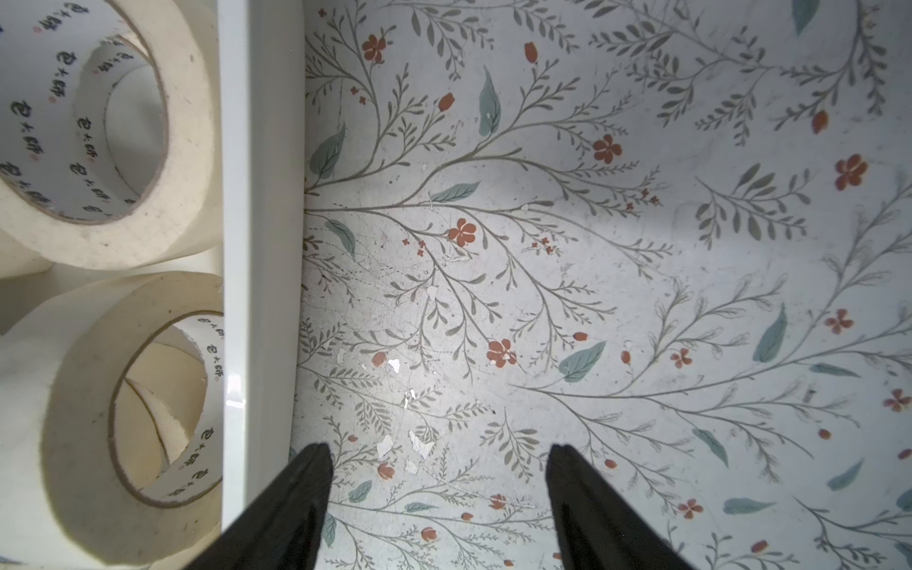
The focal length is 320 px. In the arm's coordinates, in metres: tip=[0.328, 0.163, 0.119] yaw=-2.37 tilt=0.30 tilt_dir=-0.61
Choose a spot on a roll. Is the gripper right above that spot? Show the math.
Roll: at (80, 519)
Where the gripper would land: (454, 333)
Offset right in the picture ≈ -0.118 m
Offset up in the picture ≈ -0.024 m
Picture right, in the arm's axes = (cos(yaw), sin(yaw)) = (cos(-2.37), sin(-2.37)) = (-0.717, -0.697)
Picture up, in the arm's axes = (-sin(yaw), cos(yaw)) = (0.697, -0.717)
Move = offset right × picture right + offset up × picture up = -0.118 × (-0.717, -0.697) + (-0.024) × (0.697, -0.717) = (0.068, 0.099) m
Goal = tip + move = (0.328, 0.163) + (0.068, 0.099) = (0.396, 0.262) m
Distance to move = √(0.068² + 0.099²) = 0.120 m
Lined up (within 0.02 m)? 0.120 ≥ 0.02, so no
